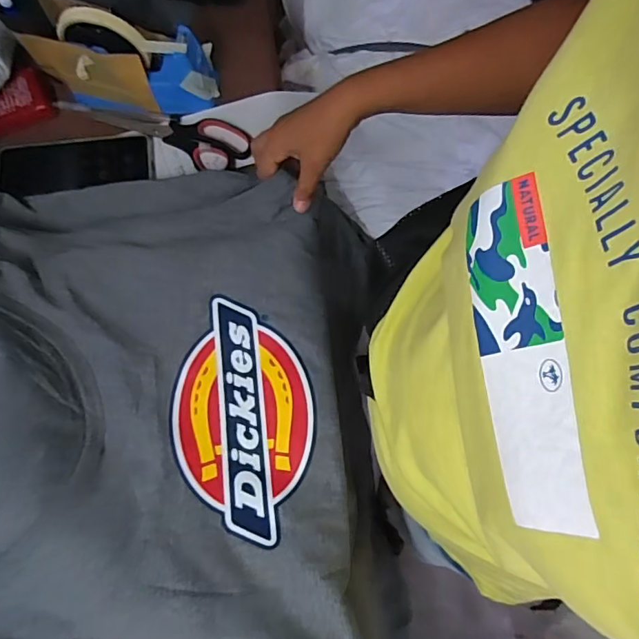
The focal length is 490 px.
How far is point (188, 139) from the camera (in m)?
0.547
